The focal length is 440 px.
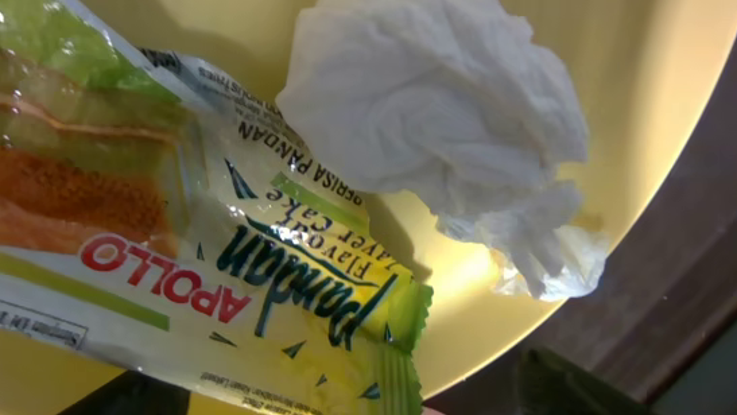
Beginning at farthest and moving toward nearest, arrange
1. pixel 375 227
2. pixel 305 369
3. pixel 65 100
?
pixel 375 227 > pixel 305 369 > pixel 65 100

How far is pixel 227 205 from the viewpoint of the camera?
0.080m

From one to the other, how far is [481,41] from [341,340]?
0.066 metres

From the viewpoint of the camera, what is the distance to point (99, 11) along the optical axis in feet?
0.239

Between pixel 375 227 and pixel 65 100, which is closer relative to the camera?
pixel 65 100

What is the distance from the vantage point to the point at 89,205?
66 mm

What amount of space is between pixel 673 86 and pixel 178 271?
0.401ft

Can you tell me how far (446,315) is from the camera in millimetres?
123

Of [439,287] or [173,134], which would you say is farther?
[439,287]

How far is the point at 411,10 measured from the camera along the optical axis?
0.067 metres

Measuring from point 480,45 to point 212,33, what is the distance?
1.91 inches

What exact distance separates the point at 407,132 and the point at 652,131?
7.8cm

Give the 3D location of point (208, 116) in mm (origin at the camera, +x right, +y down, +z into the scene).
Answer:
(-28, -16, 75)

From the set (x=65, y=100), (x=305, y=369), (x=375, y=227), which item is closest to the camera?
(x=65, y=100)

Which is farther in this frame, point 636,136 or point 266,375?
point 636,136

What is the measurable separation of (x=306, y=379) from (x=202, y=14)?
0.072 meters

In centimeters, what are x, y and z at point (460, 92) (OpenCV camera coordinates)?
(1.5, -1.9, 7.3)

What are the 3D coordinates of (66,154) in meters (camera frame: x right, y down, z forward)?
(-0.046, -0.008, 0.064)

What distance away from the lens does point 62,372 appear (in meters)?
0.083

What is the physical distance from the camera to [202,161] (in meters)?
0.076

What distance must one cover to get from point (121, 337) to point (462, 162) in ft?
0.207

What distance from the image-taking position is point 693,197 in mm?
171

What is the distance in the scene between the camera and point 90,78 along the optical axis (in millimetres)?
65
